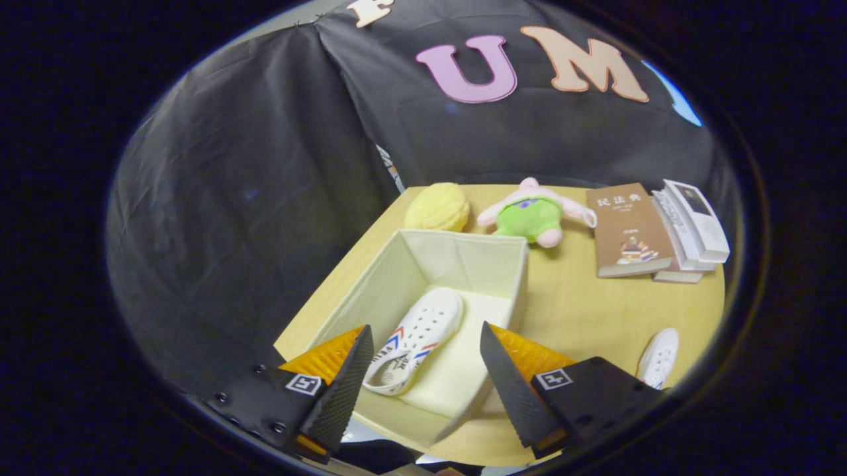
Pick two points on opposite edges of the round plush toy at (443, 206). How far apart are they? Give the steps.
True size ≈ 15.6 cm
Opposite edges: (409, 204), (470, 208)
Size in pixels = √((470 - 409)² + (208 - 204)²) = 61 px
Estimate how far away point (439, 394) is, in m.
0.262
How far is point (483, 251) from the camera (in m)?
0.277
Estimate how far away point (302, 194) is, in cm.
61.2
